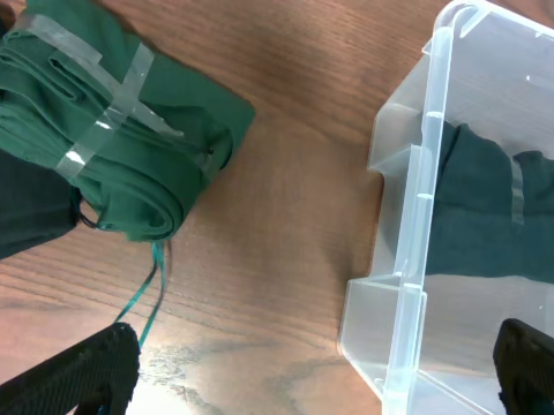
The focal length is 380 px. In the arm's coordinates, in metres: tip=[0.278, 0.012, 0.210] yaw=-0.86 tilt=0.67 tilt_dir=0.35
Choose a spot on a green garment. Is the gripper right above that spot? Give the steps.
Green garment: pixel (20, 92)
Spot straight below the gripper: (232, 290)
Gap right in the picture ≈ -0.133 m
Gap up in the picture ≈ 0.116 m
Picture right, in the arm's axes = (cos(yaw), sin(yaw)) = (cos(-0.86), sin(-0.86)) = (0.652, -0.758)
Picture up, in the arm's axes = (-sin(yaw), cos(yaw)) = (0.758, 0.652)
Move = gap right * picture right + gap up * picture up = -0.133 * (0.652, -0.758) + 0.116 * (0.758, 0.652) = (0.001, 0.176) m
Target = tip + move = (0.278, 0.012) + (0.001, 0.176) = (0.279, 0.188) m
Distance to move = sqrt(0.001^2 + 0.176^2) = 0.176 m
Lined up (within 0.02 m)? 0.176 >= 0.02, so no
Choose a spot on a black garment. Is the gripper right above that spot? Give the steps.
Black garment: pixel (7, 201)
Spot straight below the gripper: (232, 290)
Gap right in the picture ≈ -0.152 m
Gap up in the picture ≈ 0.060 m
Picture right, in the arm's axes = (cos(yaw), sin(yaw)) = (cos(-0.86), sin(-0.86)) = (0.652, -0.758)
Picture up, in the arm's axes = (-sin(yaw), cos(yaw)) = (0.758, 0.652)
Move = gap right * picture right + gap up * picture up = -0.152 * (0.652, -0.758) + 0.060 * (0.758, 0.652) = (-0.054, 0.154) m
Target = tip + move = (0.278, 0.012) + (-0.054, 0.154) = (0.224, 0.166) m
Distance to move = sqrt((-0.054)^2 + 0.154^2) = 0.163 m
Lined up (within 0.02 m)? 0.163 >= 0.02, so no
